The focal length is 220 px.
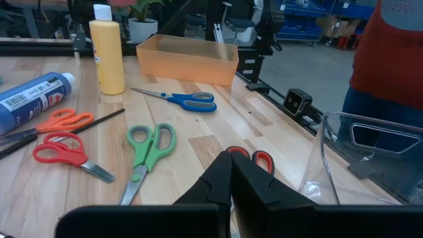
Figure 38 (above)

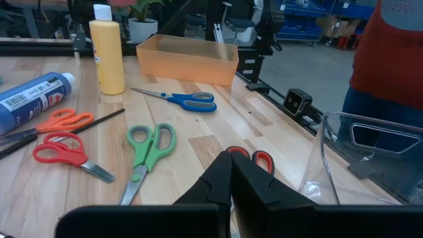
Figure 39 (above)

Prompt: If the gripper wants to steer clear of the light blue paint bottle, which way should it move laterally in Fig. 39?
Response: right

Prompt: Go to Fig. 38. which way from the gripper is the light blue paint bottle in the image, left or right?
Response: left

